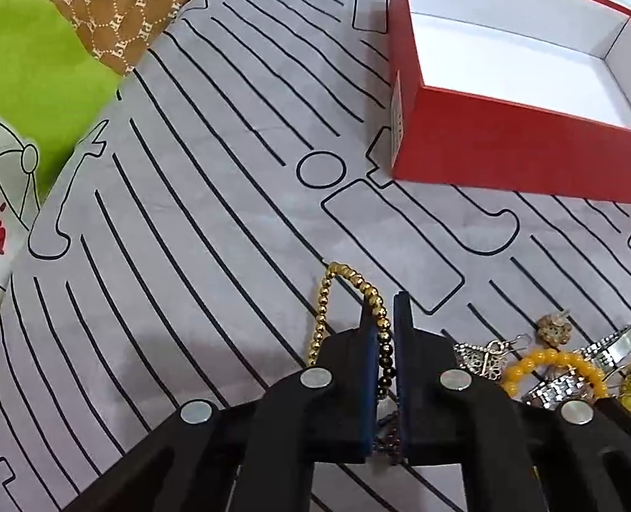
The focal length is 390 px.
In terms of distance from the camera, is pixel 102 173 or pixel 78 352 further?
pixel 102 173

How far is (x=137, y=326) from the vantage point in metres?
0.166

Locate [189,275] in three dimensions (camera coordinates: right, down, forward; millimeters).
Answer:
(-60, 10, 177)

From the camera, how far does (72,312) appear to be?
0.166 meters

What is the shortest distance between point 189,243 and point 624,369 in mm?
238

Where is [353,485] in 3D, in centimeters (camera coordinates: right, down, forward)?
(1.1, 9.7, 14.3)

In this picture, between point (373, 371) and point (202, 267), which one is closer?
point (373, 371)

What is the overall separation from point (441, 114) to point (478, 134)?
0.022 m

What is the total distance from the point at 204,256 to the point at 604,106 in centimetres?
31.4

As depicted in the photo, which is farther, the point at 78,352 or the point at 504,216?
the point at 504,216

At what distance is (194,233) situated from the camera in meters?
0.185

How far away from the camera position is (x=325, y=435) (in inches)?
2.89

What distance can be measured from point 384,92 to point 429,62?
0.050 m

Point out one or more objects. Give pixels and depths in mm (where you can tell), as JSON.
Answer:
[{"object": "red box", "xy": [544, 144], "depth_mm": 158}, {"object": "gold bead bracelet", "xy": [325, 296]}, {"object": "grey lined bedcover", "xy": [208, 201], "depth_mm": 192}]

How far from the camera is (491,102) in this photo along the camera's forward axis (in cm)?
14.0

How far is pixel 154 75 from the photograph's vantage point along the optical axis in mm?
228

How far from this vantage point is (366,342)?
9.8 cm

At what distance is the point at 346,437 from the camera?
7.2cm
